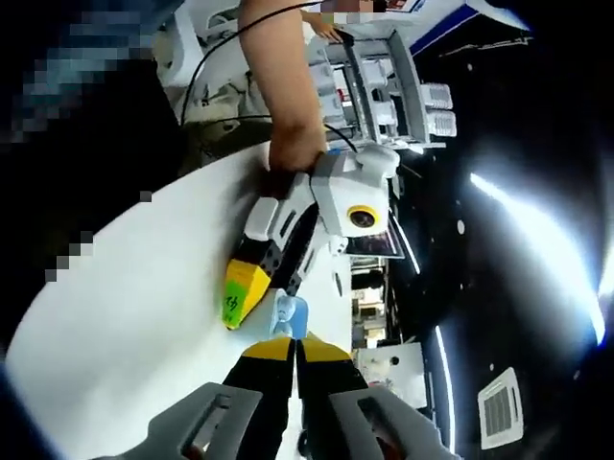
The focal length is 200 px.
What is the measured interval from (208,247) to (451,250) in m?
3.79

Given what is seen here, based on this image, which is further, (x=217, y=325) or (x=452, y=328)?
(x=452, y=328)

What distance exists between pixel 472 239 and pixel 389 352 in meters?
3.39

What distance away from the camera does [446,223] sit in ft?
9.45

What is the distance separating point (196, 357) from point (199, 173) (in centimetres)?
12.5

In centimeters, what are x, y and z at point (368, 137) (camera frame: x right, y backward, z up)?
(83.2, -210.2, 126.1)

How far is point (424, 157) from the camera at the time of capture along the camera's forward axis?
10.552ft

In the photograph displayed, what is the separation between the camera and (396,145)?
1.75 metres

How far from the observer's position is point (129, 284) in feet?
0.23

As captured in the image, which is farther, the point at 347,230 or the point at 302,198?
the point at 347,230

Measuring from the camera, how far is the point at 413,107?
159.4cm

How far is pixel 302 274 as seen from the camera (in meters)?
0.20

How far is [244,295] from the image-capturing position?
0.429ft

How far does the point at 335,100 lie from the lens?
1.69m

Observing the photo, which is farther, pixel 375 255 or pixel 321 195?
pixel 375 255

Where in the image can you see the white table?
(125, 316)

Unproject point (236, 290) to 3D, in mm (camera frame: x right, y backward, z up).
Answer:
(-44, -133, -34)

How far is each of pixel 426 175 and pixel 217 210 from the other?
170.55 inches
